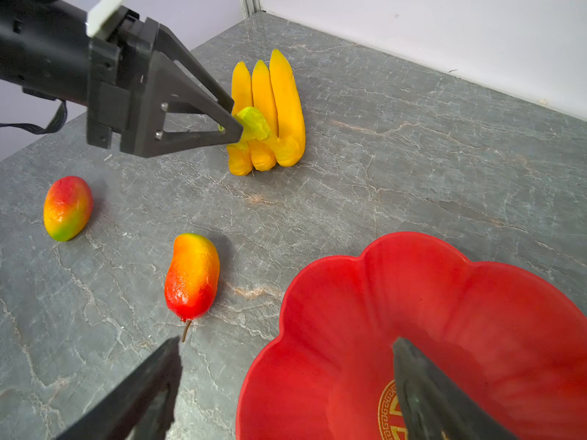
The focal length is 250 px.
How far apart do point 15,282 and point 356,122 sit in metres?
0.491

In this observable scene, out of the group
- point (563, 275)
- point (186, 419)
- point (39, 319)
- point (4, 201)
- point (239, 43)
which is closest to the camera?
point (186, 419)

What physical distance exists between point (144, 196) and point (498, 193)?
0.448 metres

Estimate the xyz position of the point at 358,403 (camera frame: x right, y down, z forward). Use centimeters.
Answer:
(5.2, 13.8, 20.6)

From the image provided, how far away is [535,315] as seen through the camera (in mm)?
187

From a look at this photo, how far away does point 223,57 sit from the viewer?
1.680ft

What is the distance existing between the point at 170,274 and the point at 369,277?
0.184 m

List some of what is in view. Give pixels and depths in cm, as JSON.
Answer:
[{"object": "red fruit bowl", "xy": [425, 304], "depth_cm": 22.5}]

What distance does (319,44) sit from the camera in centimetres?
49.2

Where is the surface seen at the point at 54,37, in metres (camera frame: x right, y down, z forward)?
(-0.145, -0.104, 0.141)

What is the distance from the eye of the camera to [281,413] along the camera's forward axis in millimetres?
177

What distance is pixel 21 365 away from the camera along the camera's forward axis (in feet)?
0.808

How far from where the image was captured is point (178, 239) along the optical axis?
0.255m

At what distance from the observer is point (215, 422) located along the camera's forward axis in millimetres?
210

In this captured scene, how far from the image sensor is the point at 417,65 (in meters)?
0.422

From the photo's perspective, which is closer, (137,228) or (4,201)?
(137,228)

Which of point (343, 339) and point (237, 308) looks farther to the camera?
point (237, 308)

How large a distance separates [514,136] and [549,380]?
272mm
